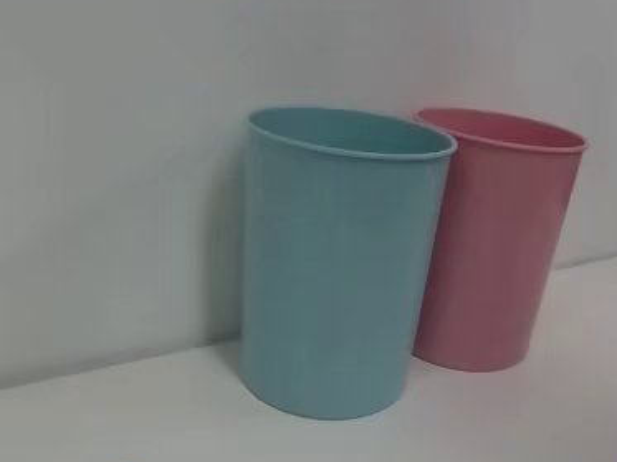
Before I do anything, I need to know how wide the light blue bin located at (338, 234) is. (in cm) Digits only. 13.7
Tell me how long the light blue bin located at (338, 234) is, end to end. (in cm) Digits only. 26.2
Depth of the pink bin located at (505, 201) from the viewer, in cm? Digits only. 53.7
